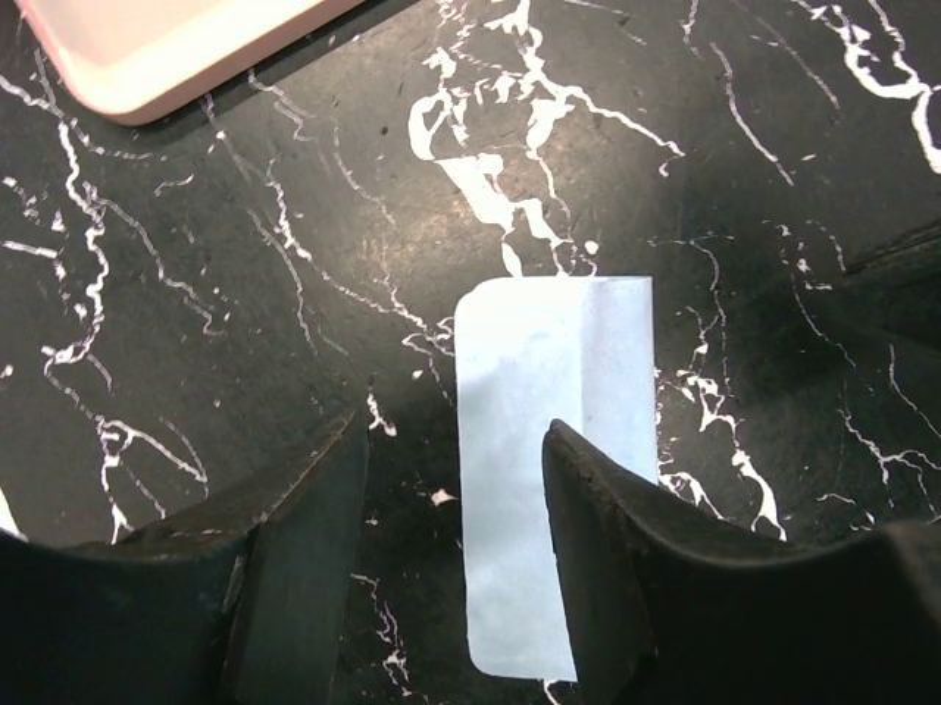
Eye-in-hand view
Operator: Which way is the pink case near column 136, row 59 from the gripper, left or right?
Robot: left
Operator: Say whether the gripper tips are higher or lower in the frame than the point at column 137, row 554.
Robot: higher
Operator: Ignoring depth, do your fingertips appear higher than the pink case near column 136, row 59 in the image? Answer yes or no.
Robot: no
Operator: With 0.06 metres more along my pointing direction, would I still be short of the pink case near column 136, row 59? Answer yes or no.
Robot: yes
